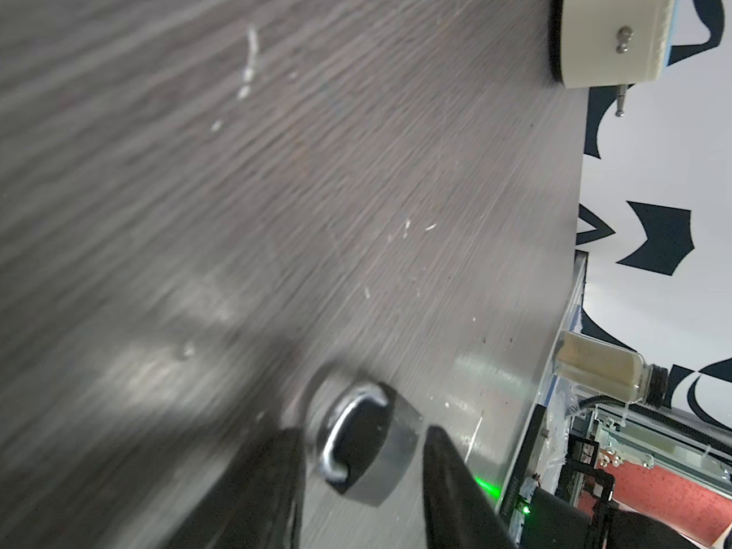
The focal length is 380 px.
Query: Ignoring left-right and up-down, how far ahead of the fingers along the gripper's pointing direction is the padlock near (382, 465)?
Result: roughly 0.011 metres
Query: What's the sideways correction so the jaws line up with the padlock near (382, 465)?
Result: 0.008 metres right
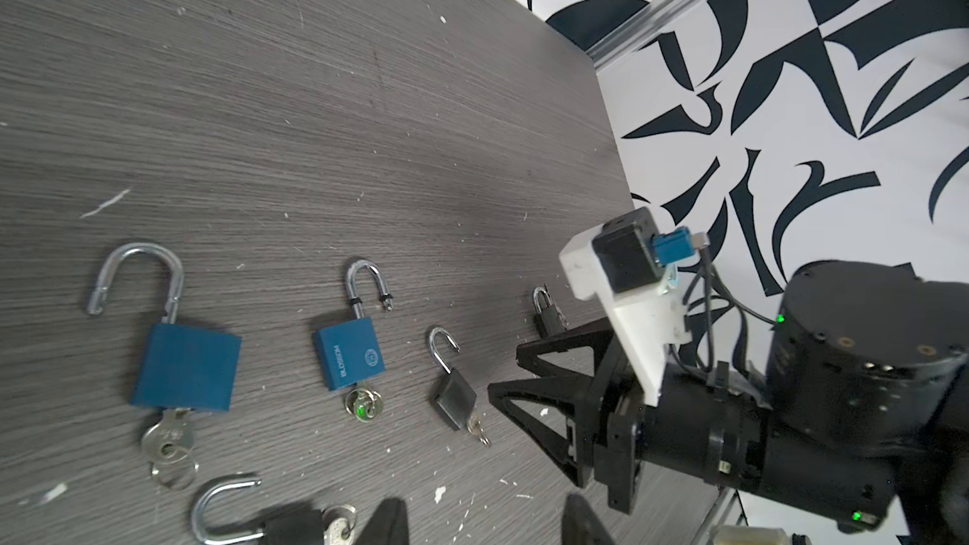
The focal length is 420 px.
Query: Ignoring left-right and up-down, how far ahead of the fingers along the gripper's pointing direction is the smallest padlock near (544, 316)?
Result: roughly 0.298 metres
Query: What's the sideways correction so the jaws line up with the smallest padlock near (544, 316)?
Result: 0.070 metres right
